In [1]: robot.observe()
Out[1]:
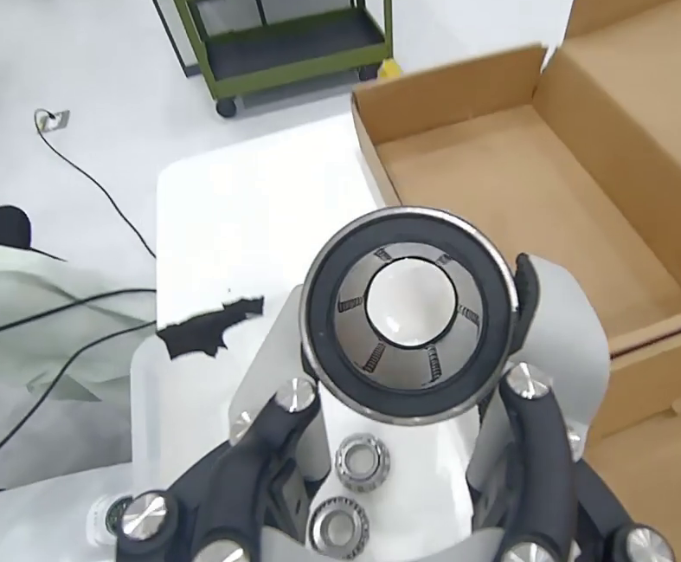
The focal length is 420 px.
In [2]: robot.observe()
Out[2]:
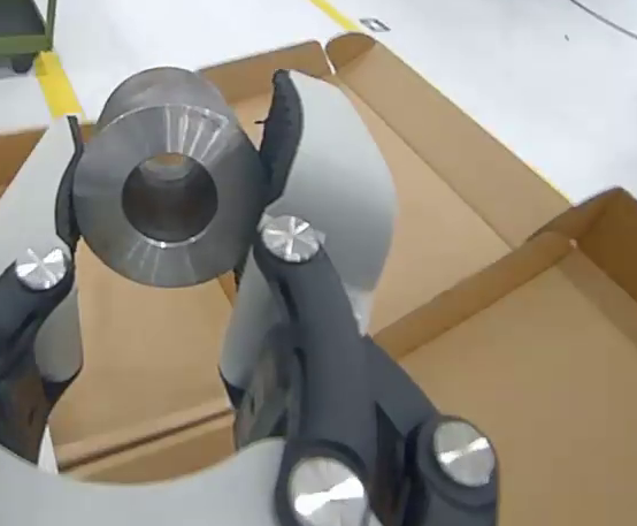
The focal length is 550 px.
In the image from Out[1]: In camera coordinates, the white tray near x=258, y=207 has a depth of 0.436 m.
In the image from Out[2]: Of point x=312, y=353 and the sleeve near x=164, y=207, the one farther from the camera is the sleeve near x=164, y=207.
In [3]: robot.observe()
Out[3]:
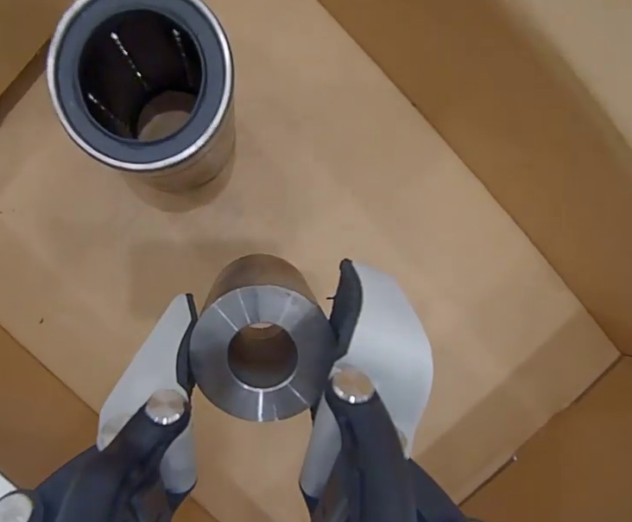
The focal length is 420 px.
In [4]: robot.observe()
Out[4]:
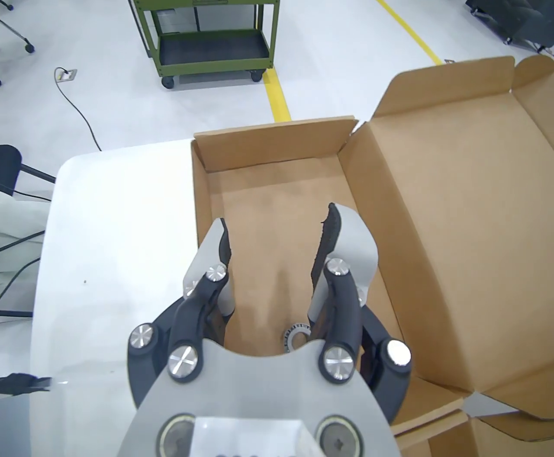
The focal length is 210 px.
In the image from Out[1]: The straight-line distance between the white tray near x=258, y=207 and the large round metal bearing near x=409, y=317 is 0.358 m.
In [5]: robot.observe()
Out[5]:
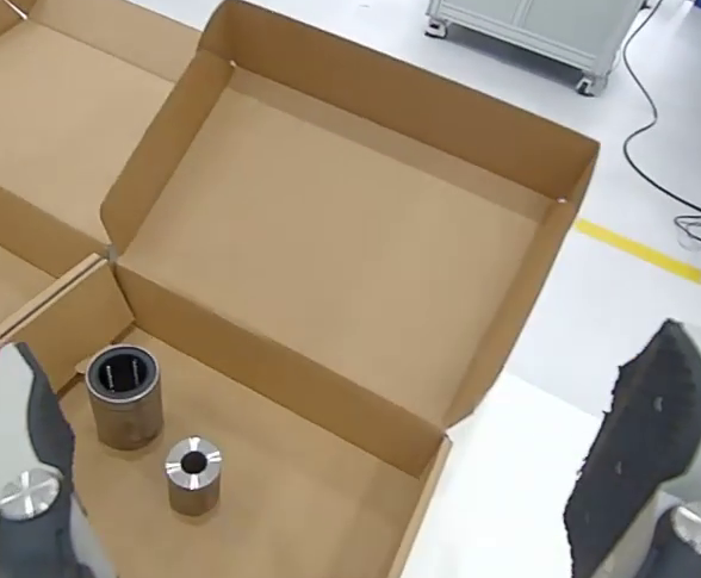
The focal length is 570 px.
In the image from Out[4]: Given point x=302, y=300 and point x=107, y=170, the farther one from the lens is point x=107, y=170.
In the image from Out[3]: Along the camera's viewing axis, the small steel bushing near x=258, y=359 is 0.110 m out.
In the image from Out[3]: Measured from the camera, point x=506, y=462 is 0.211 m away.
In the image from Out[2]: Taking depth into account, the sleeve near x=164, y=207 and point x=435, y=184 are 0.487 m apart.
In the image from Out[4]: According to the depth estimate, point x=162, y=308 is 0.234 m from the camera.
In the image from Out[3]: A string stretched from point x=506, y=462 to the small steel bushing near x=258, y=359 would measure 0.167 m.
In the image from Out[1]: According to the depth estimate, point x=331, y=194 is 0.426 m from the camera.
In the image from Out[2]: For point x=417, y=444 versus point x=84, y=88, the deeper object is point x=84, y=88.
